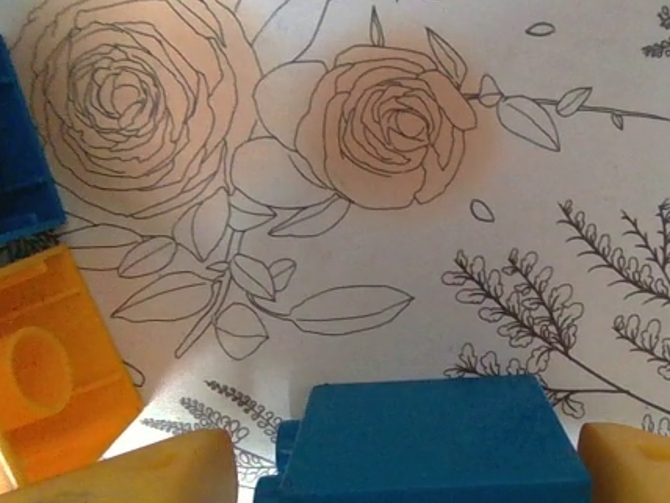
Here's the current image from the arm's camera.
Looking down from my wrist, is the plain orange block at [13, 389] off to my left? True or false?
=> True.
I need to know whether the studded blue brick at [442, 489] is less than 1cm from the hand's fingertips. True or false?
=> False.
